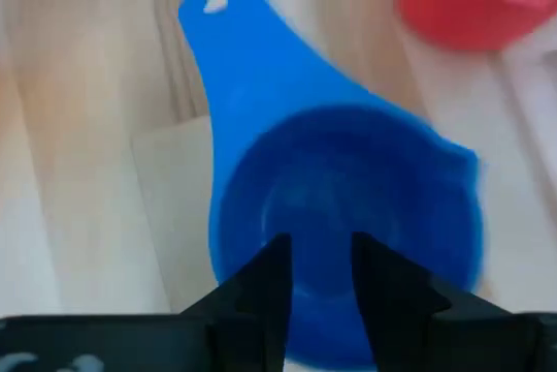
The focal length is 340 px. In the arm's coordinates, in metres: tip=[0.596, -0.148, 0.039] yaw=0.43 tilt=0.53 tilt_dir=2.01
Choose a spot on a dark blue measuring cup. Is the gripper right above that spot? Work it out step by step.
Dark blue measuring cup: at (337, 166)
Going straight down, the gripper lands at: (314, 248)
Offset right in the image: about 0.009 m
Offset up in the image: about 0.032 m
Image right, in the arm's axes = (cos(yaw), sin(yaw)) = (cos(0.43), sin(0.43)) = (0.909, 0.417)
Image up, in the arm's axes = (-sin(yaw), cos(yaw)) = (-0.417, 0.909)
Move = offset right * image right + offset up * image up = 0.009 * (0.909, 0.417) + 0.032 * (-0.417, 0.909) = (-0.005, 0.033) m
Target = tip + move = (0.596, -0.148) + (-0.005, 0.033) = (0.591, -0.115) m
Distance to move = sqrt((-0.005)^2 + 0.033^2) = 0.033 m
Lined up (within 0.02 m)? 0.033 >= 0.02, so no
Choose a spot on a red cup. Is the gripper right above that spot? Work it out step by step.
Red cup: at (465, 25)
Going straight down, the gripper lands at: (314, 248)
Offset right in the image: about 0.064 m
Offset up in the image: about 0.093 m
Image right, in the arm's axes = (cos(yaw), sin(yaw)) = (cos(0.43), sin(0.43)) = (0.909, 0.417)
Image up, in the arm's axes = (-sin(yaw), cos(yaw)) = (-0.417, 0.909)
Move = offset right * image right + offset up * image up = 0.064 * (0.909, 0.417) + 0.093 * (-0.417, 0.909) = (0.019, 0.111) m
Target = tip + move = (0.596, -0.148) + (0.019, 0.111) = (0.615, -0.037) m
Distance to move = sqrt(0.019^2 + 0.111^2) = 0.113 m
Lined up (within 0.02 m)? 0.113 >= 0.02, so no
